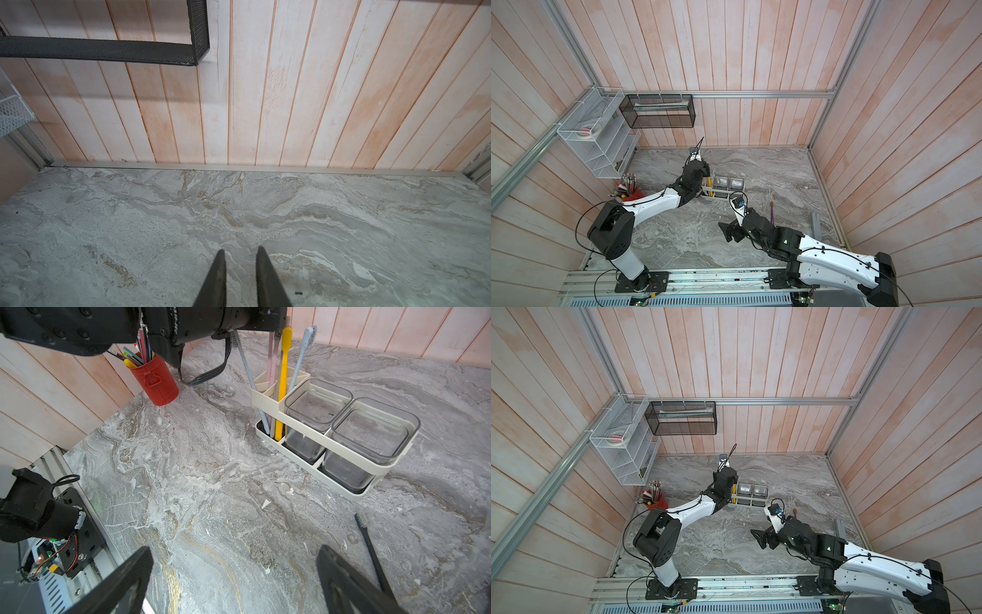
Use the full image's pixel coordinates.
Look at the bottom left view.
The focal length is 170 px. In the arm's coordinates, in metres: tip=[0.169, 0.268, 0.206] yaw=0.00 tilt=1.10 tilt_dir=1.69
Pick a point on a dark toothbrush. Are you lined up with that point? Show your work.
Dark toothbrush: at (369, 546)
Where the gripper would land if lowered vertically: (266, 578)
Gap right in the picture: about 0.148 m
Gap up in the picture: about 0.035 m
Picture right, in the arm's axes = (cos(yaw), sin(yaw)) = (cos(0.00), sin(0.00)) = (1.000, 0.000)
Picture up, in the arm's axes = (-sin(yaw), cos(yaw)) = (0.000, 1.000)
Move = gap right * picture right + gap up * picture up = 0.148 * (1.000, 0.000) + 0.035 * (0.000, 1.000) = (0.148, 0.035) m
Goal = tip + move = (0.169, 0.268) + (0.148, 0.035) = (0.317, 0.303) m
Distance to move = sqrt(0.148^2 + 0.035^2) = 0.152 m
Lined up (within 0.02 m)? 0.152 >= 0.02, so no
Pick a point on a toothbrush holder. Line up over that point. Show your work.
Toothbrush holder: at (265, 405)
Where the gripper would land if lowered vertically: (266, 578)
Gap right in the picture: about 0.028 m
Gap up in the picture: about 0.231 m
Picture right, in the arm's axes = (cos(yaw), sin(yaw)) = (cos(0.00), sin(0.00)) = (1.000, 0.000)
Picture up, in the arm's axes = (-sin(yaw), cos(yaw)) = (0.000, 1.000)
Move = gap right * picture right + gap up * picture up = 0.028 * (1.000, 0.000) + 0.231 * (0.000, 1.000) = (0.028, 0.231) m
Goal = tip + move = (0.169, 0.268) + (0.028, 0.231) = (0.197, 0.499) m
Distance to move = sqrt(0.028^2 + 0.231^2) = 0.233 m
Lined up to begin with (within 0.02 m)? 0.233 >= 0.02, so no
